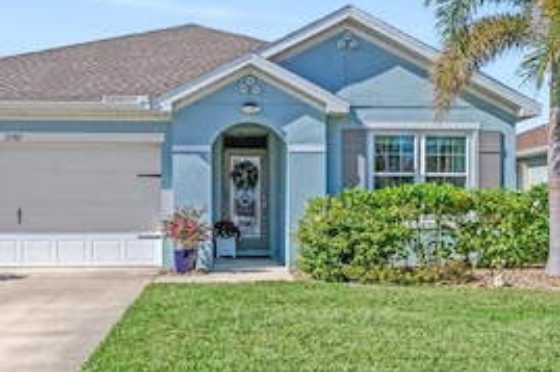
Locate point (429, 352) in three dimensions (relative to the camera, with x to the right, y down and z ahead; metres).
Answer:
(1.42, 1.59, 6.34)

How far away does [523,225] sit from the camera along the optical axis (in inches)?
472

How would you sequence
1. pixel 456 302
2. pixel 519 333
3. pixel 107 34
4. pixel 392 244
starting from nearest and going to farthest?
pixel 519 333
pixel 456 302
pixel 392 244
pixel 107 34

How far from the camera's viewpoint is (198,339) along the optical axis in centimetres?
680

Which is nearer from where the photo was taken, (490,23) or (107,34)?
(490,23)

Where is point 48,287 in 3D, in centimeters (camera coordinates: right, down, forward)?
(-383, 170, 1096)

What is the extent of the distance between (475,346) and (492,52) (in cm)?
665

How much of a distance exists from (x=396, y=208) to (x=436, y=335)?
14.7ft

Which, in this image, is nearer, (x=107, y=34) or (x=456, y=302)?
(x=456, y=302)

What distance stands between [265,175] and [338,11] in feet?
13.4

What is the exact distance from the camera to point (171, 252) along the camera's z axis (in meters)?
13.2

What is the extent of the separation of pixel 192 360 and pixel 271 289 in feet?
14.7

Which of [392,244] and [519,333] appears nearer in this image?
[519,333]

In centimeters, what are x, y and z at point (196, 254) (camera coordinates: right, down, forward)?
(-161, 133, 1281)

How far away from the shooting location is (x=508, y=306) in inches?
351

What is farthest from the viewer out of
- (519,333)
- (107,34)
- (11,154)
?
(107,34)

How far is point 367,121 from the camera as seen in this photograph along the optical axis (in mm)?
13650

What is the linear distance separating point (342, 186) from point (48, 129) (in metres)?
5.94

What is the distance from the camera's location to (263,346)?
655 cm

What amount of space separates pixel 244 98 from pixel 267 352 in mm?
7549

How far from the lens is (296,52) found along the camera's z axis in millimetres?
13878

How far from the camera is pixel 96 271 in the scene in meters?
13.1

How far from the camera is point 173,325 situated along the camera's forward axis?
758 cm
